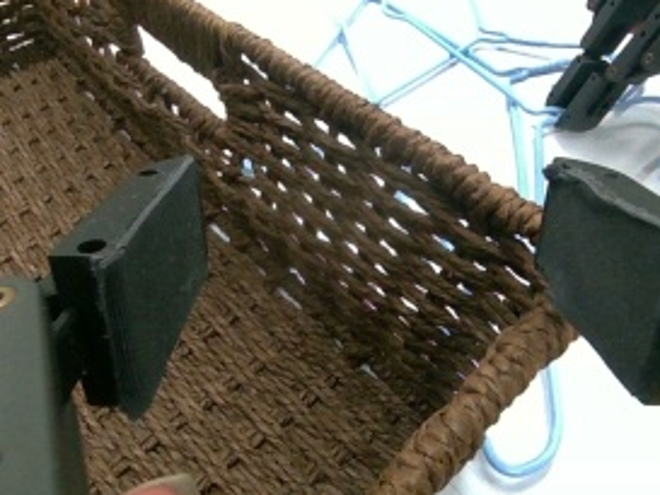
1. In this picture, how far from the camera is the surface at [540, 196]?
1. 20.1 centimeters
2. 29.5 centimeters
2
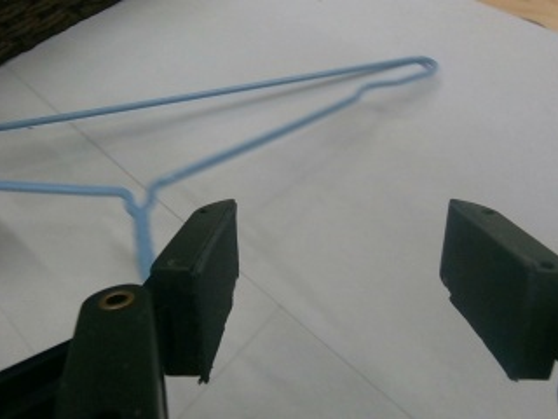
2. In this picture, how far from the camera is the surface at [154, 28]?
1. 31.4 centimeters
2. 57.7 centimeters
1
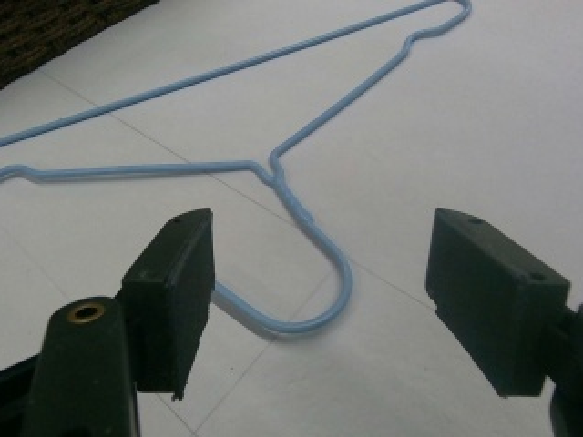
3. In this picture, how far from the camera is the surface at [22, 290]?
1. 28.1 centimeters
2. 18.3 centimeters
2
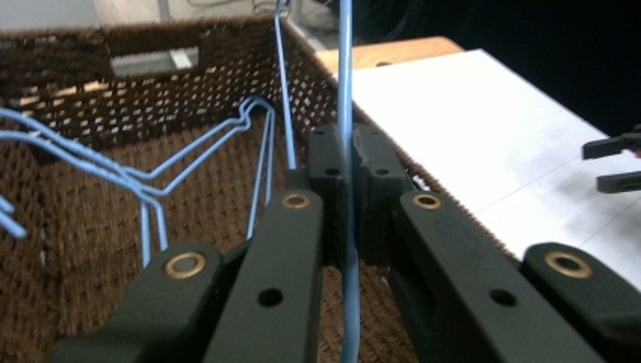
4. In this picture, how far from the camera is the surface at [567, 191]?
1. 12.5 centimeters
2. 23.7 centimeters
3. 45.0 centimeters
4. 6.6 centimeters
3
